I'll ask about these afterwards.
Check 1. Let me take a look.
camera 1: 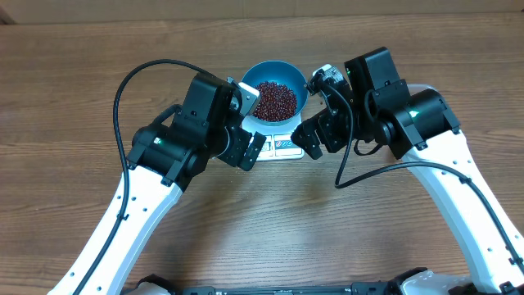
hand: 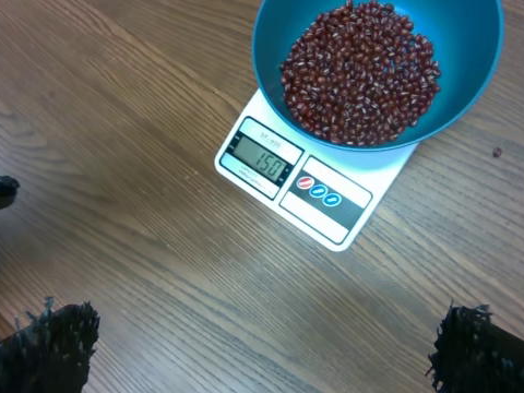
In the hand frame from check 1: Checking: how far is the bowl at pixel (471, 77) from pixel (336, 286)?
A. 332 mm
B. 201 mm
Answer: B.
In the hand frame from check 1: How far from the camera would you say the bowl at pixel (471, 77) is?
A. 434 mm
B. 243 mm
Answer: B.
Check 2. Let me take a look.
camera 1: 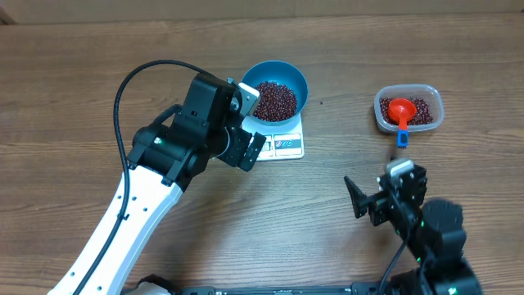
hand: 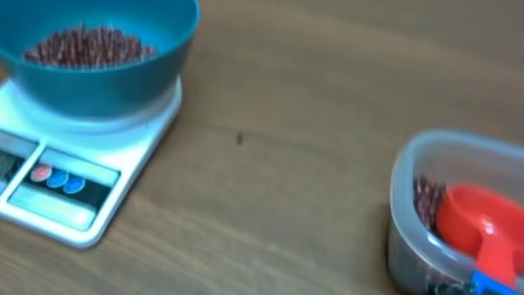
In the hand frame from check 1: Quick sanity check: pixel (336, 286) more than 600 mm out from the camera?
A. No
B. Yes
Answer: A.
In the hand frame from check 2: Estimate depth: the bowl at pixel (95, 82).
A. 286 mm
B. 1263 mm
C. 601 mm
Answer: A.
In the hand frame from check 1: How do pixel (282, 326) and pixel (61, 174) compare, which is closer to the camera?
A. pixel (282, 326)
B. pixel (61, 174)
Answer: A.
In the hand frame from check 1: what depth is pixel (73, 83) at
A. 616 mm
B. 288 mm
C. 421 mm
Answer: C.
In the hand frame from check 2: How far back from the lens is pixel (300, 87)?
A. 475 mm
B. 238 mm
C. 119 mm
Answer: A.
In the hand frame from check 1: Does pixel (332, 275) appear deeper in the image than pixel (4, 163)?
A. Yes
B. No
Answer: B.
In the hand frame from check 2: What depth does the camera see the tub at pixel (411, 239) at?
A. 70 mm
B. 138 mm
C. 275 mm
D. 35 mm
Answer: C.
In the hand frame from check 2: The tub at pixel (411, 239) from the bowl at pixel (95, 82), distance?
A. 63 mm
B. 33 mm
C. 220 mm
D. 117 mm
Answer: C.
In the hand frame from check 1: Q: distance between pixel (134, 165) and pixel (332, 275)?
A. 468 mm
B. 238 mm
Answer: B.
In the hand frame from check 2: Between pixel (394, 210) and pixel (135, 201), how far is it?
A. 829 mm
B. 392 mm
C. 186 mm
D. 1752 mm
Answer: C.
